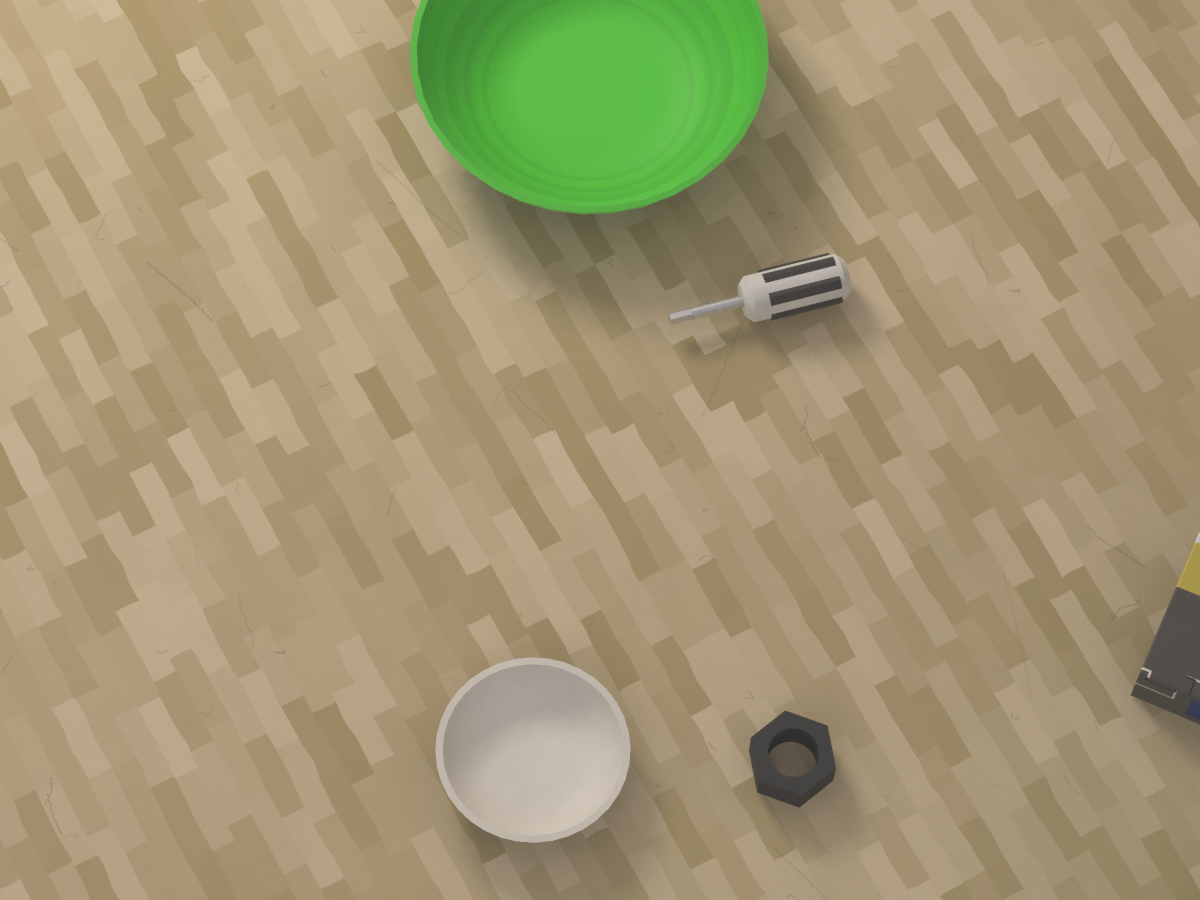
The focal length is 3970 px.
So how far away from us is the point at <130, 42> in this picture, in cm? 177
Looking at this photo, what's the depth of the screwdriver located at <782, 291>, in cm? 170
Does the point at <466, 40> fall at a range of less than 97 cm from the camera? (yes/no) no
